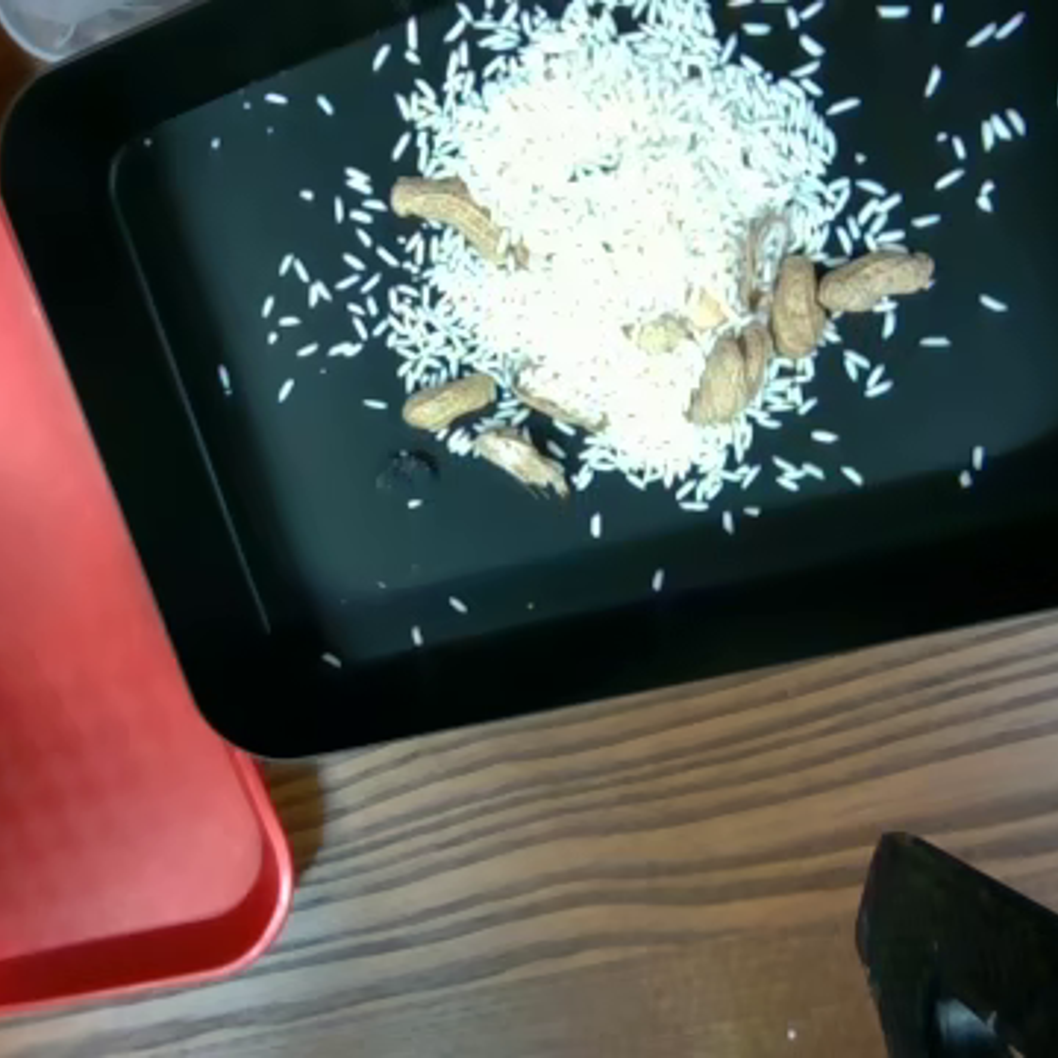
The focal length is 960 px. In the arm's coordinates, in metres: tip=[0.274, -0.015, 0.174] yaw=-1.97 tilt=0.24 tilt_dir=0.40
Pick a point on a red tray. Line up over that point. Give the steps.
Red tray: pixel (16, 736)
Spot straight below the gripper: (517, 485)
Gap right in the image ≈ -0.167 m
Gap up in the image ≈ -0.096 m
Image right, in the arm's axes = (cos(yaw), sin(yaw)) = (cos(-1.97), sin(-1.97)) = (-0.389, -0.921)
Image up, in the arm's axes = (-sin(yaw), cos(yaw)) = (0.921, -0.389)
Move = gap right · image right + gap up · image up = -0.167 · (-0.389, -0.921) + (-0.096) · (0.921, -0.389) = (-0.023, 0.191) m
New position = tip + move = (0.274, -0.015) + (-0.023, 0.191) = (0.251, 0.176) m
Distance to move = √((-0.023)² + 0.191²) = 0.192 m
Lined up before the move (within 0.02 m)? 0.192 ≥ 0.02, so no
